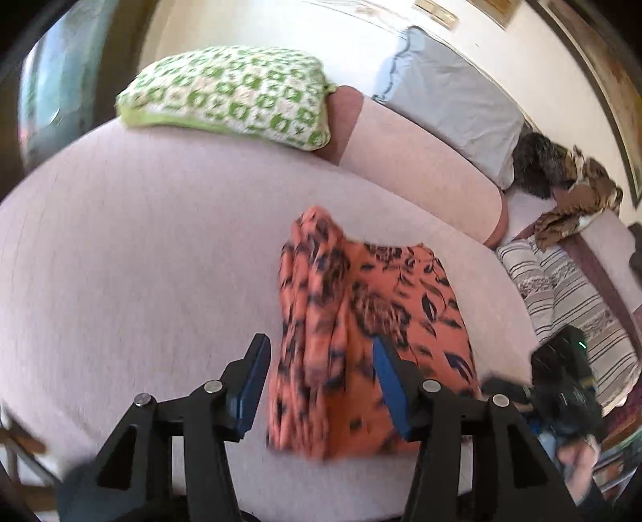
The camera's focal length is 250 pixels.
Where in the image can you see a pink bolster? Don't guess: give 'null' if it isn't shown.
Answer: (x=421, y=172)
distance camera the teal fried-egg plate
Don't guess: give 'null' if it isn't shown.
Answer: null
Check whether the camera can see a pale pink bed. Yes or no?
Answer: yes
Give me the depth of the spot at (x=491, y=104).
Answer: 50.9 cm
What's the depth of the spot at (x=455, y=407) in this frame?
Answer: 6.6 cm
